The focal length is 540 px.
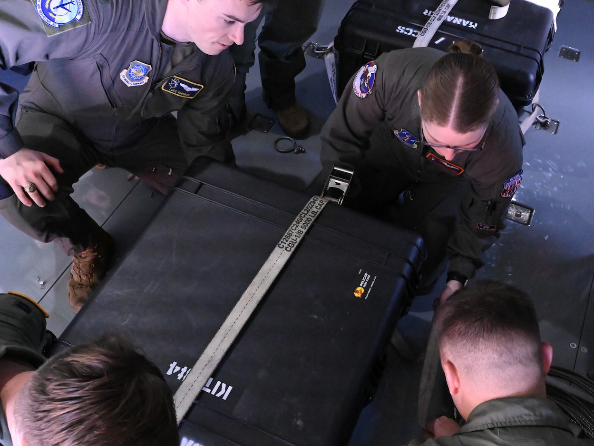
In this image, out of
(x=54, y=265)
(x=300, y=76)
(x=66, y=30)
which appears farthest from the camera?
(x=300, y=76)

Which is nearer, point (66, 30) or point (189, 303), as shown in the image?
point (189, 303)

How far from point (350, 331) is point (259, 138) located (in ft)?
4.87

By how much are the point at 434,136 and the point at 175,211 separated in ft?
2.51

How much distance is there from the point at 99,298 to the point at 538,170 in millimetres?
2036

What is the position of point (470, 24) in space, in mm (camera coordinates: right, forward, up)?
(692, 2155, 786)

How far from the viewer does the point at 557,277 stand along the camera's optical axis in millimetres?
2166

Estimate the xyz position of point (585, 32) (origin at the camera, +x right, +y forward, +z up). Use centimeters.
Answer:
(167, 310, 110)

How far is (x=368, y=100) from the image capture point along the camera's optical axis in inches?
71.7

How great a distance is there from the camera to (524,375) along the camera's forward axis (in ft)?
3.84

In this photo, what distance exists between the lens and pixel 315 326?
4.26 ft

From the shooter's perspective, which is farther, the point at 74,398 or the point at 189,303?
the point at 189,303

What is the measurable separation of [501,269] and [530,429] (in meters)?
1.19

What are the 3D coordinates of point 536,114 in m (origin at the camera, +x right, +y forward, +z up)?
(1.19, 2.64, 0.54)

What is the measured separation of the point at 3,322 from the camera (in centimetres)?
123

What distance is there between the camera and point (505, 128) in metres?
1.66

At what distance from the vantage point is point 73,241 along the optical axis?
1.91m

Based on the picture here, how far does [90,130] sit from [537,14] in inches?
70.2

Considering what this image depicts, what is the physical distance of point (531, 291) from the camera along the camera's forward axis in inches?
83.6

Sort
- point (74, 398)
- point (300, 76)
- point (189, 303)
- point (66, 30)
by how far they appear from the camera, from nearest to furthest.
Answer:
point (74, 398), point (189, 303), point (66, 30), point (300, 76)

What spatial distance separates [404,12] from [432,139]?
0.90 meters

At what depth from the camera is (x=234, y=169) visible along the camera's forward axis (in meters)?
1.61

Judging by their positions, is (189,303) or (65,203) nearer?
(189,303)
